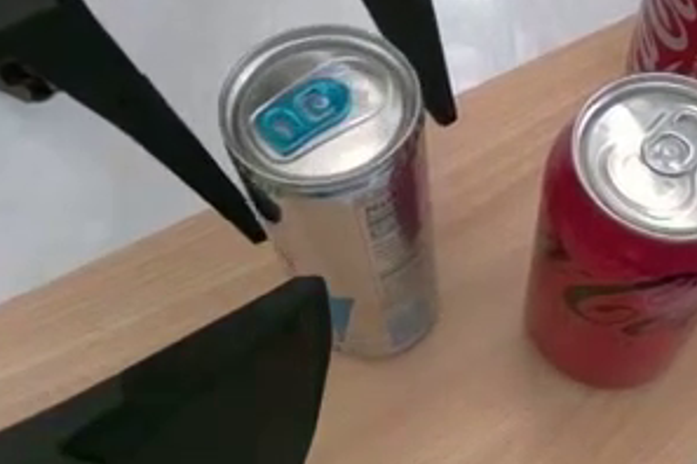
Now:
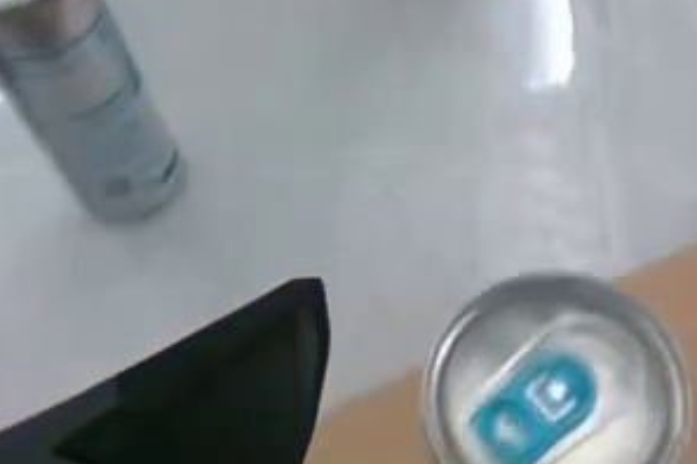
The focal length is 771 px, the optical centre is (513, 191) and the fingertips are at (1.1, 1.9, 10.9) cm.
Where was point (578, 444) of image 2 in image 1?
[336, 135]
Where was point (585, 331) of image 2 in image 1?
[345, 64]
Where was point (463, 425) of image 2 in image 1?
[247, 126]
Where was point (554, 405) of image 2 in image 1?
[317, 112]
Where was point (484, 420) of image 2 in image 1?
[263, 122]
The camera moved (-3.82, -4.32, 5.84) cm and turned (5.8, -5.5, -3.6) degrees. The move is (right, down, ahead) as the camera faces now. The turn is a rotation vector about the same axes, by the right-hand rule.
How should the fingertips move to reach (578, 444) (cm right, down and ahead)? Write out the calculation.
Same point in image 1: (336, 135)
Lens distortion: small
With the camera's turn undone = (336, 135) rotated by (-5.8, 5.5, 3.6) degrees = (414, 205)
Shift in y = 205 - 444 = -239 px
Pixels from centre = 205 - 191 = 14 px
Depth = (focal length * move down - pixels from centre * move ahead) / shift = (771 * (-4.32) - 14 * 5.84) / (-239) = (-3330.72 - 81.76) / (-239) = -3412.48 / (-239) = 14.3 cm
Right of the camera = (x - centre x) * depth / focal length = (578 - 513) * 14.3 / 771 = 1.2 cm
Down from the camera = (y - centre y) * depth / focal length = (444 - 191) * 14.3 / 771 = 4.7 cm
From the fingertips = (right, down, depth) - fingertips = (1.2, 4.7, 14.3) - (1.1, 1.9, 10.9) = (0.1, 2.8, 3.4) cm
Between the fingers? no
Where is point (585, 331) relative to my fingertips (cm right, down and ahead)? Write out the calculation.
Same point in image 1: (345, 64)
Lens distortion: small
With the camera's turn undone = (345, 64) rotated by (-5.8, 5.5, 3.6) degrees = (428, 137)
Shift in y = 137 - 331 = -194 px
Pixels from centre = 137 - 191 = -54 px
Depth = (focal length * move down - pixels from centre * move ahead) / shift = (771 * (-4.32) - (-54) * 5.84) / (-194) = (-3330.72 - (-315.36)) / (-194) = -3015.36 / (-194) = 15.5 cm
Right of the camera = (x - centre x) * depth / focal length = (585 - 513) * 15.5 / 771 = 1.4 cm
Down from the camera = (y - centre y) * depth / focal length = (331 - 191) * 15.5 / 771 = 2.8 cm
From the fingertips = (right, down, depth) - fingertips = (1.4, 2.8, 15.5) - (1.1, 1.9, 10.9) = (0.3, 0.9, 4.6) cm
Between the fingers? no
